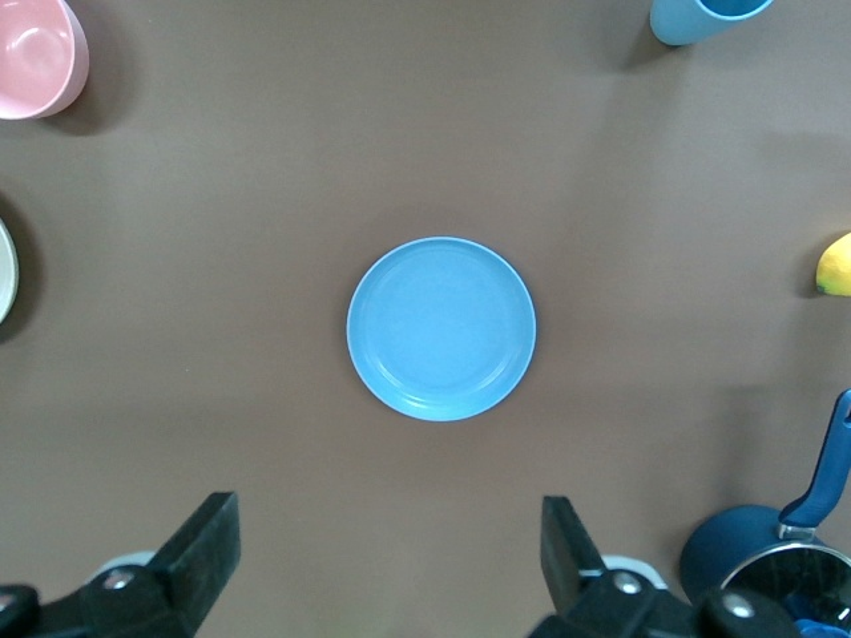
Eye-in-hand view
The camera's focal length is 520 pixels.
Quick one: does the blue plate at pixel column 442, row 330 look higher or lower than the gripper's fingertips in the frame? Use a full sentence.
In the frame, the blue plate at pixel column 442, row 330 appears higher than the gripper's fingertips.
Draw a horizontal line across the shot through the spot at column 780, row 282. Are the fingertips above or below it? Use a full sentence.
In the shot, the fingertips are below the spot at column 780, row 282.
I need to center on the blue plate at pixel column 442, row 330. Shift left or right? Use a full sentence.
To bring the tool in line with the blue plate at pixel column 442, row 330, nudge it right.
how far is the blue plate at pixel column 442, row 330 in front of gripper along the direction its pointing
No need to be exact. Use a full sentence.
In the gripper's forward direction, the gap from the tips to the blue plate at pixel column 442, row 330 measures 0.39 metres.
